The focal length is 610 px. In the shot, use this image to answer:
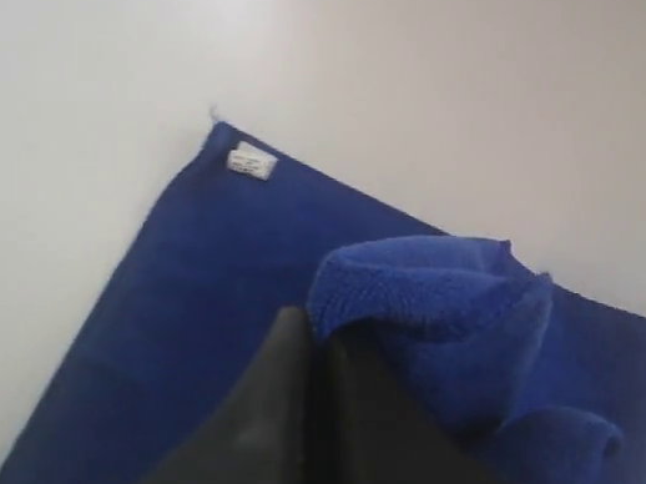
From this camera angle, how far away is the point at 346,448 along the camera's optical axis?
0.077 m

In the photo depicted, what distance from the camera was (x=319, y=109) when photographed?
407mm

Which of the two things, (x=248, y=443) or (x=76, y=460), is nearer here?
(x=248, y=443)

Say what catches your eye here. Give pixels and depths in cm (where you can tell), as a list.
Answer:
- pinched blue towel (442, 296)
- label (251, 162): 38.7 cm

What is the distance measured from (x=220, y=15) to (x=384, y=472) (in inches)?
16.21

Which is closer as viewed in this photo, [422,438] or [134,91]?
[422,438]

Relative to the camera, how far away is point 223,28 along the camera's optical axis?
0.425m

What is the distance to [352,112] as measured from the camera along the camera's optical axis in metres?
0.407

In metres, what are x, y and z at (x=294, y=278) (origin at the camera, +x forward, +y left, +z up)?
(0.363, 0.017, -0.022)

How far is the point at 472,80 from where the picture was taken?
0.419m

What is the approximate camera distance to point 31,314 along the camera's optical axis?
0.353 m

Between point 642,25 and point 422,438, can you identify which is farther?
point 642,25

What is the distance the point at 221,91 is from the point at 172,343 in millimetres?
169

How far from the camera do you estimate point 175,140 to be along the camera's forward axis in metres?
0.391

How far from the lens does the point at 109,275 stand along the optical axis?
36.0 centimetres

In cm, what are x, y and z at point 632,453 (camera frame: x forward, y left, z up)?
(34.2, -16.6, -11.2)

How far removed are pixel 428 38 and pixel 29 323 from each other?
1.038 ft

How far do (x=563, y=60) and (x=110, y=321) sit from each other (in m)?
0.343
